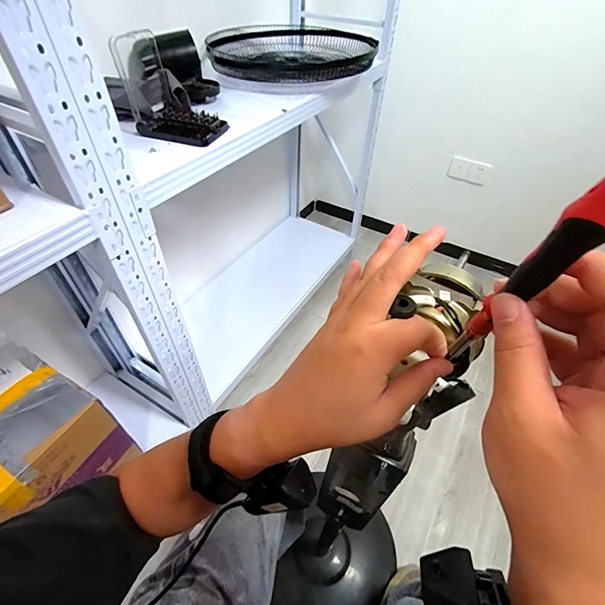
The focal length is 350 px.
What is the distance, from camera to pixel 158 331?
78.2 cm

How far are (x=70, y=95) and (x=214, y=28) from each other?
0.918m

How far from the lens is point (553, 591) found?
0.143 meters

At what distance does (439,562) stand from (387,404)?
0.307 feet

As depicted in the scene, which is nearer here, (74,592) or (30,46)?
(74,592)

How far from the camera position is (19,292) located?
838 mm

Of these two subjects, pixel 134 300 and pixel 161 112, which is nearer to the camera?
pixel 134 300

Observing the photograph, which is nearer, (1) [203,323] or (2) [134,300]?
(2) [134,300]

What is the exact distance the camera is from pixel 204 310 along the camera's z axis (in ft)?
5.146

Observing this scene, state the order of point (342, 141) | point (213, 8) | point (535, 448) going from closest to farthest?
point (535, 448) → point (213, 8) → point (342, 141)

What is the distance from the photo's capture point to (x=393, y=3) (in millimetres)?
1160

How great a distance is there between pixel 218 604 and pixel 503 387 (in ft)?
1.708

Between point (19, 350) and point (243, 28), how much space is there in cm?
125.6

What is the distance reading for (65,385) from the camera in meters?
0.809

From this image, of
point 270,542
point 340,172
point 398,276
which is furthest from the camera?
point 340,172

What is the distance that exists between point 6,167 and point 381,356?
3.310 ft

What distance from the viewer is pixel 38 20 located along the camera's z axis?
0.410 meters

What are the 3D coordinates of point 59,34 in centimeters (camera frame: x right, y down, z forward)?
(-30.5, -33.7, 43.6)

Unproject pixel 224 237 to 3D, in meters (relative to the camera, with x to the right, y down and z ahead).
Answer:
(-0.345, -0.288, 1.535)

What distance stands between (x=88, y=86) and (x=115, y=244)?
0.234 m

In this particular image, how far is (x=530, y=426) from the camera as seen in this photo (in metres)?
0.143

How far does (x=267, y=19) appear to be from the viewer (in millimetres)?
1302

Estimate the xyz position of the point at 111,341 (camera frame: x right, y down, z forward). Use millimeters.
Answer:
(-647, 132, 1174)
